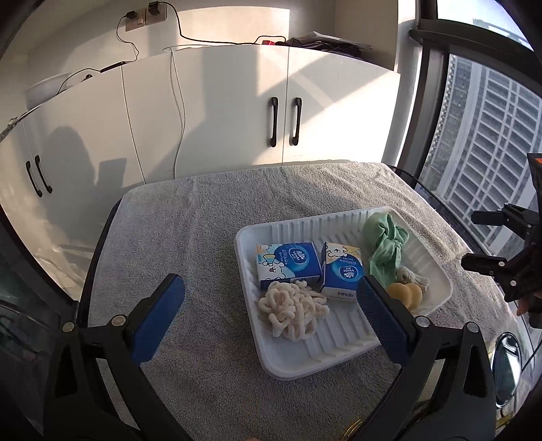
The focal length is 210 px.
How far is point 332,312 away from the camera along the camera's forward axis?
0.219m

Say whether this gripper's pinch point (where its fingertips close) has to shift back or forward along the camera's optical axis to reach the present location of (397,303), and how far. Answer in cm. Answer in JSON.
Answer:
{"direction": "back", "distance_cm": 5.7}

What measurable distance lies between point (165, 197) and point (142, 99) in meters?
0.241

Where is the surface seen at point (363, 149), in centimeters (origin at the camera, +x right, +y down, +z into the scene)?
(30.4, -21.8, 60.2)

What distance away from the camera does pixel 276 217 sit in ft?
1.125

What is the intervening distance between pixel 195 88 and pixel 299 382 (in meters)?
0.534

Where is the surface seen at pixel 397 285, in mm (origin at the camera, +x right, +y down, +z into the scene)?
(152, 82, 205)

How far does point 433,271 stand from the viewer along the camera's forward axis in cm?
23.1

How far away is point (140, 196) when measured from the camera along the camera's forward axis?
38.0cm

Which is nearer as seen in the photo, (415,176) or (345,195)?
(345,195)

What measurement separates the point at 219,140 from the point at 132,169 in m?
0.241

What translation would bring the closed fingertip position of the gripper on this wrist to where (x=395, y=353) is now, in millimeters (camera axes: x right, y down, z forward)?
(50, 19, -73)

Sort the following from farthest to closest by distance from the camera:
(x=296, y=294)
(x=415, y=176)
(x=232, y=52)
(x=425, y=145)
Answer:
1. (x=415, y=176)
2. (x=425, y=145)
3. (x=232, y=52)
4. (x=296, y=294)

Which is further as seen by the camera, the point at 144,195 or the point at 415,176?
the point at 415,176

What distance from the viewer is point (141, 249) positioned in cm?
27.6

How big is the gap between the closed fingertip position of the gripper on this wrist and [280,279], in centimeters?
10.2

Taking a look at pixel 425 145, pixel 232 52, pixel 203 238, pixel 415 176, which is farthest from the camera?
pixel 415 176

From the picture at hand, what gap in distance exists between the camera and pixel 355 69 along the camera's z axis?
0.425 meters

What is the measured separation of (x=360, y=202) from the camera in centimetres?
38.5

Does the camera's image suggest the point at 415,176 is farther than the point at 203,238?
Yes

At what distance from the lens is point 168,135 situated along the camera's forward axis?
42.9 cm

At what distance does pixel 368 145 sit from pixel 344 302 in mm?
552

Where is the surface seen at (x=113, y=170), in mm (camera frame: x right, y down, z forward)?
(-408, -121, 429)

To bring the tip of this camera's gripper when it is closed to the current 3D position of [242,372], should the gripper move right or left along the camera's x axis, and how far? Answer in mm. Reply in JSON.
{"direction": "left", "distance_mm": 26}

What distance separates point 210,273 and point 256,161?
1.195 ft

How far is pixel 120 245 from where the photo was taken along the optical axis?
0.279 metres

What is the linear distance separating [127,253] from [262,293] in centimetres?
22.0
